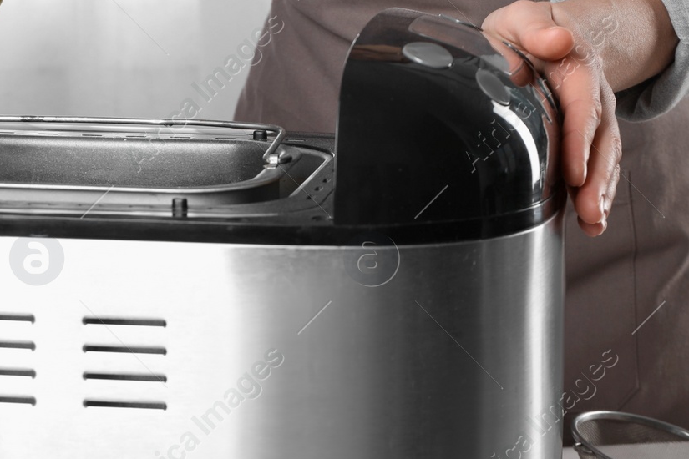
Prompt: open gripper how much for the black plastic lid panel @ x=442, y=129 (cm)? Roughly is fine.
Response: 10 centimetres.

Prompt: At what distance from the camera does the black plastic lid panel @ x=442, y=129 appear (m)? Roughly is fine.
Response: 0.71 metres.

